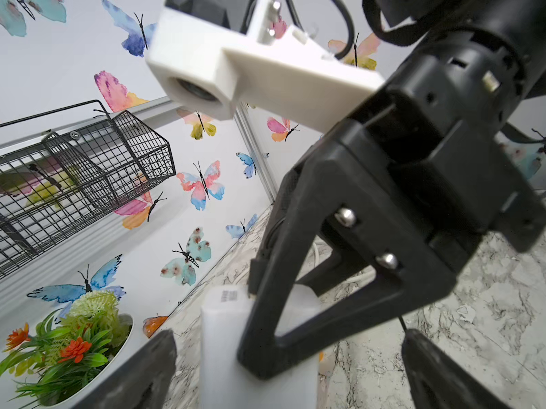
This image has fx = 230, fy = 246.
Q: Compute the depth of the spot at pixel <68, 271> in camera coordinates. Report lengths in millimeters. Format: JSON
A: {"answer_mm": 443}
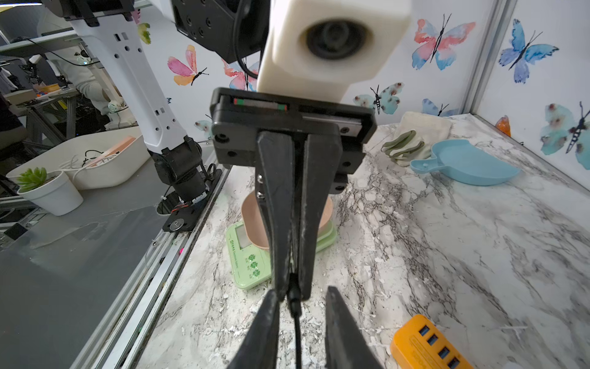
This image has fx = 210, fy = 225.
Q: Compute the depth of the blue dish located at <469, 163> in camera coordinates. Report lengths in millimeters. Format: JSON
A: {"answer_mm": 432}
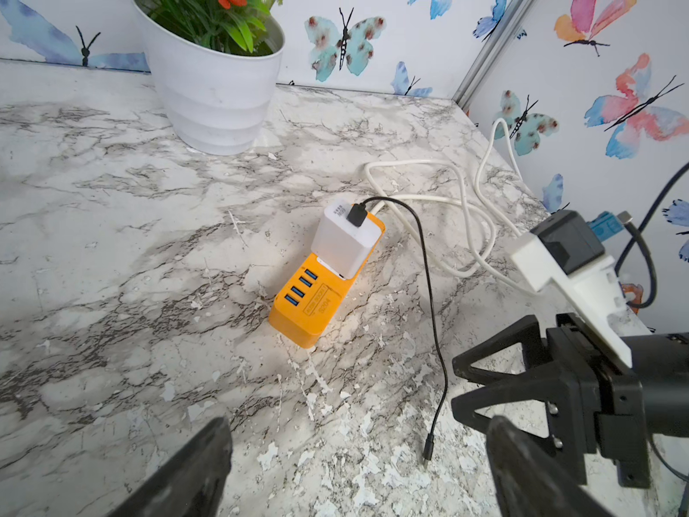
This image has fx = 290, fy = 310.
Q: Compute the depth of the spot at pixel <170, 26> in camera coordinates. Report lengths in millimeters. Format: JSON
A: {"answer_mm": 258}
